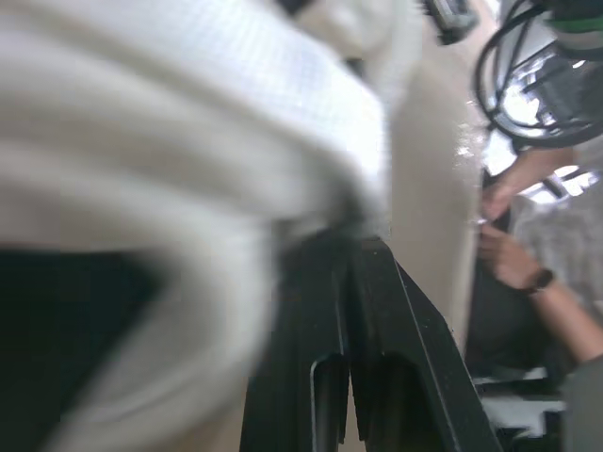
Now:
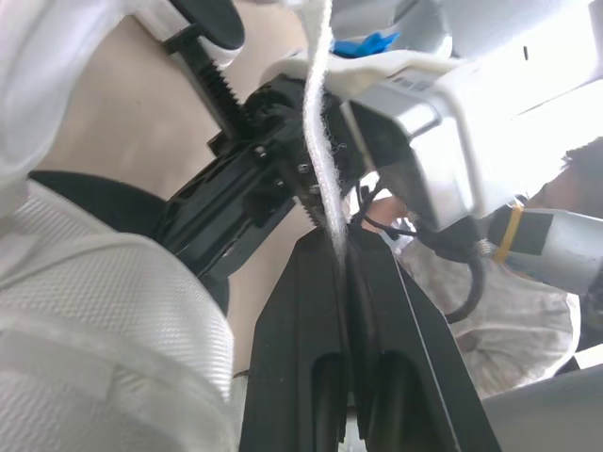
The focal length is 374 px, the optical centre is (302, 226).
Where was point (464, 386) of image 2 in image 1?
on the gripper
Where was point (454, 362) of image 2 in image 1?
on the gripper
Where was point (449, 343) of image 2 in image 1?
on the gripper
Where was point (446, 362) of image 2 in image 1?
on the gripper
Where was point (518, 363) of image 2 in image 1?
out of view
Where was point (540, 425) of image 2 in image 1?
out of view
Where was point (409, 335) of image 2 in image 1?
on the gripper
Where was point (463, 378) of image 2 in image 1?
on the gripper
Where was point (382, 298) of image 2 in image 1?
on the gripper
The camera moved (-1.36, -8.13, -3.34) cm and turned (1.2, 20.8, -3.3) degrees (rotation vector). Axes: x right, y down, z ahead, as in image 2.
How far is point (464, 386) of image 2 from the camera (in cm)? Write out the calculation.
Match in image 1: it moves with the camera, so can't triangulate
Depth ≈ 5.5 cm
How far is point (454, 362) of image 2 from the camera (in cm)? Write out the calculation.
Match in image 1: it moves with the camera, so can't triangulate
Depth ≈ 5.8 cm
